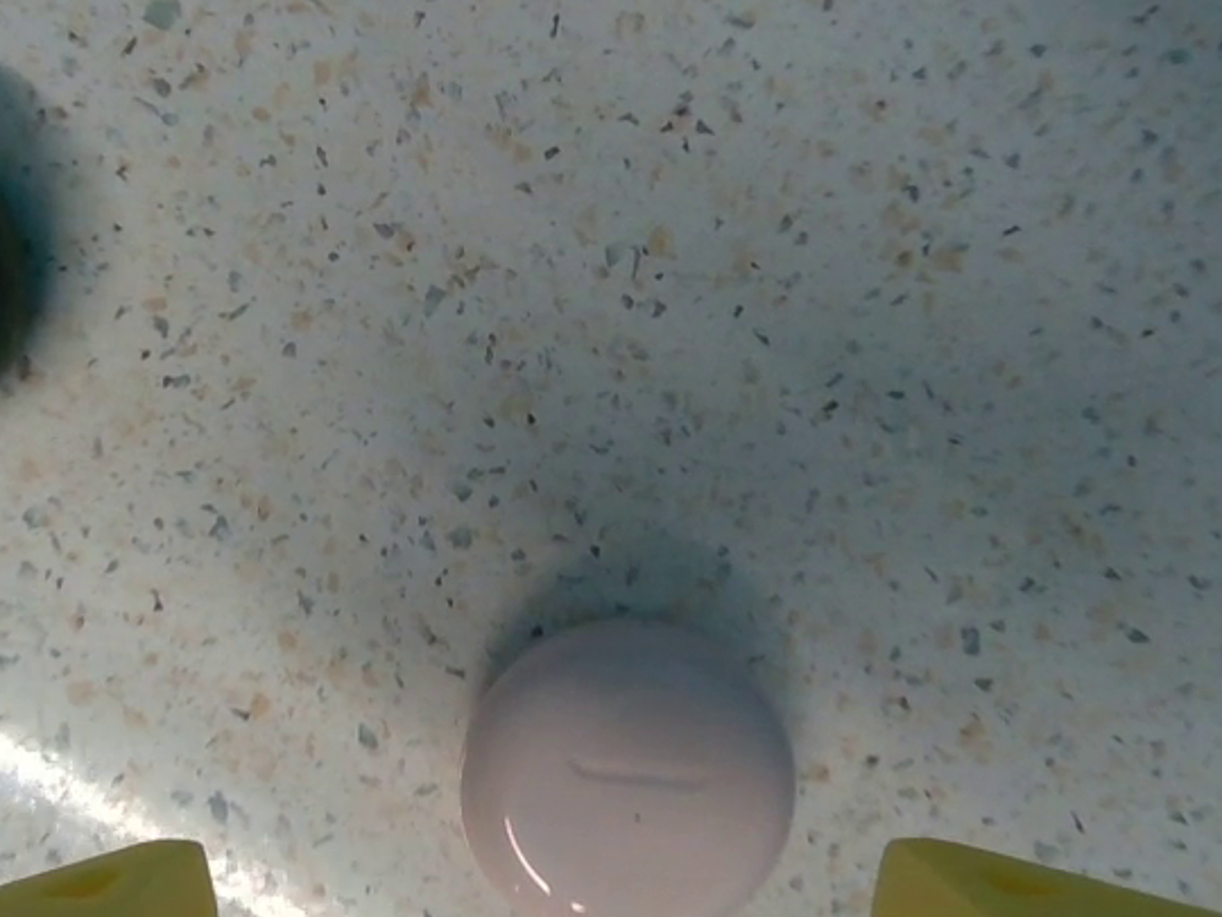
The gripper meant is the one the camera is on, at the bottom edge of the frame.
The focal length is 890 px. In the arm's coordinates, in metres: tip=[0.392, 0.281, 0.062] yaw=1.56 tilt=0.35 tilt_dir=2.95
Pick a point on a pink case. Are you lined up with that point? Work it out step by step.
Pink case: pixel (630, 782)
Spot straight below the gripper: (525, 778)
Gap right in the image ≈ 0.014 m
Gap up in the image ≈ 0.000 m
Image right, in the arm's axes = (cos(yaw), sin(yaw)) = (cos(1.56), sin(1.56)) = (0.011, 1.000)
Image up, in the arm's axes = (-sin(yaw), cos(yaw)) = (-1.000, 0.011)
Move = gap right * image right + gap up * image up = 0.014 * (0.011, 1.000) + 0.000 * (-1.000, 0.011) = (0.000, 0.014) m
Target = tip + move = (0.392, 0.281) + (0.000, 0.014) = (0.392, 0.295) m
Length of the move = sqrt(0.000^2 + 0.014^2) = 0.014 m
Lined up (within 0.02 m)? 0.014 < 0.02, so yes
